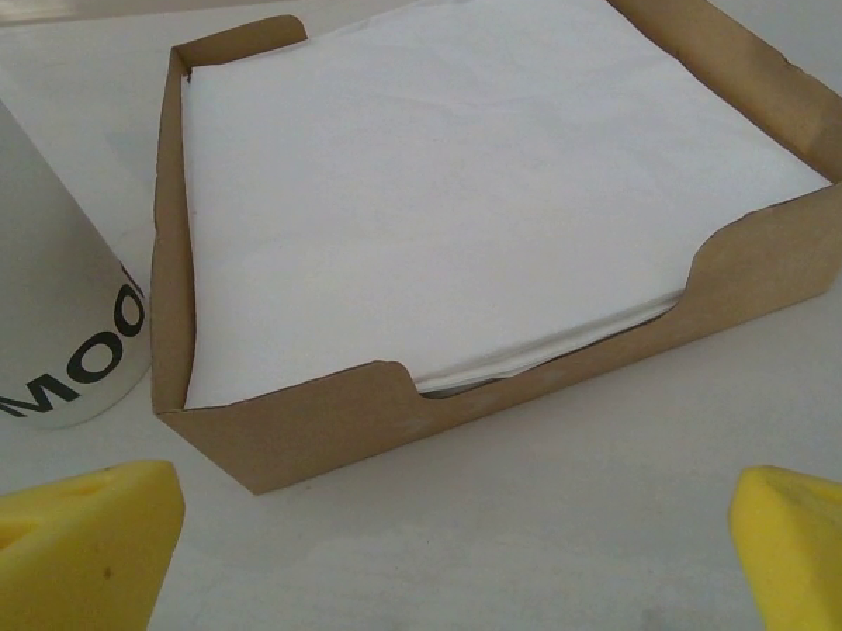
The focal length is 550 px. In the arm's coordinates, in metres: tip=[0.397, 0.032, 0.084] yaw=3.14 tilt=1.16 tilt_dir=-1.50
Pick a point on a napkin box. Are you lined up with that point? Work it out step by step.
Napkin box: pixel (534, 392)
Spot straight below the gripper: (493, 585)
Offset right in the picture ≈ 0.016 m
Offset up in the picture ≈ 0.054 m
Picture right, in the arm's axes = (cos(yaw), sin(yaw)) = (cos(3.14), sin(3.14)) = (-1.000, 0.002)
Picture up, in the arm's axes = (-sin(yaw), cos(yaw)) = (-0.002, -1.000)
Move = offset right × picture right + offset up × picture up = 0.016 × (-1.000, 0.002) + 0.054 × (-0.002, -1.000) = (-0.016, -0.054) m
New position = tip + move = (0.397, 0.032) + (-0.016, -0.054) = (0.381, -0.022) m
Distance to move = √((-0.016)² + (-0.054)²) = 0.056 m
Lined up (within 0.02 m)? 0.056 ≥ 0.02, so no
